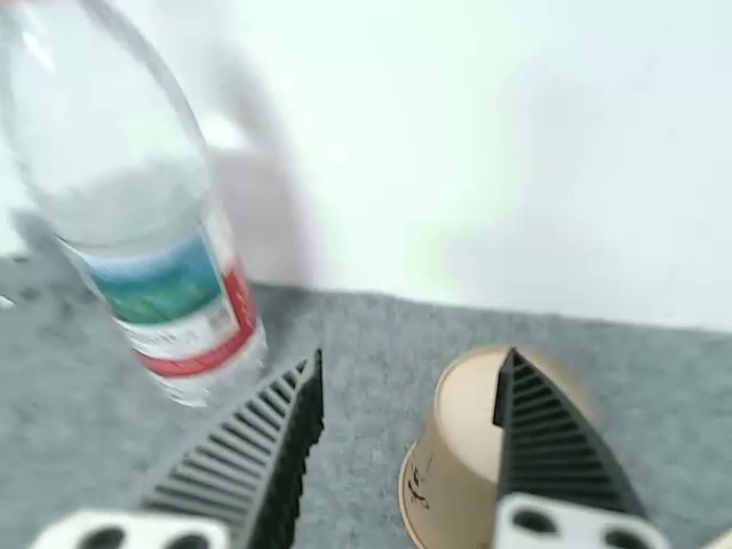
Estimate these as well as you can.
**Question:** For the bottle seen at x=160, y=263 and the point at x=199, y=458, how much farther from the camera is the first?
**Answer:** 11.1 centimetres

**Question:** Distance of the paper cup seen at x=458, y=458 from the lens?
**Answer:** 17.3 centimetres

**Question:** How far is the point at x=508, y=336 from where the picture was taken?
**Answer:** 30.2 centimetres

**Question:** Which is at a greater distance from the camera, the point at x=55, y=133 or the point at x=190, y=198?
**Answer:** the point at x=190, y=198

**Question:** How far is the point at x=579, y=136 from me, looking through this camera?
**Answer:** 22.9 centimetres

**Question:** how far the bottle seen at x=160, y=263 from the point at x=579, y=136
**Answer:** 18.5 centimetres

